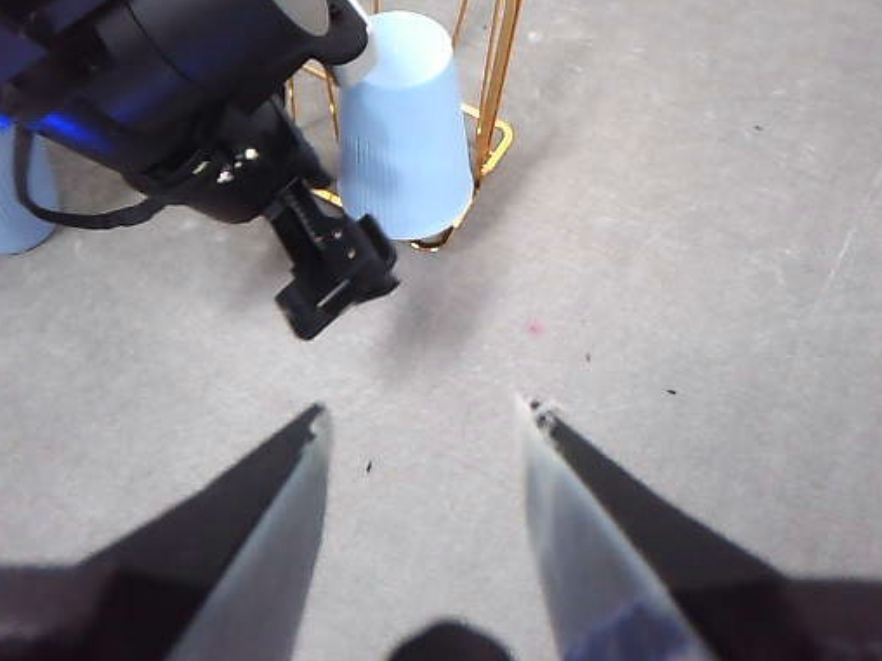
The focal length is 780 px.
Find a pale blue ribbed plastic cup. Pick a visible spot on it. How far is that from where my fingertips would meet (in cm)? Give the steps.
Where the fingertips would meet: pixel (438, 422), depth ≈ 13.4 cm
Pale blue ribbed plastic cup: pixel (403, 139), depth ≈ 39.3 cm
Ahead = object depth − fingertip depth = 39.3 − 13.4 = 25.9 cm
Right of the fingertips ≈ -1.8 cm
Down from the fingertips ≈ -9.2 cm
Straight-line distance = √(ahead² + right² + down²) = √(25.9² + (-1.8)² + (-9.2)²) = 27.5 cm
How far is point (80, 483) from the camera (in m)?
0.399
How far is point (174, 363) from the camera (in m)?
0.439
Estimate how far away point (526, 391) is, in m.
0.456
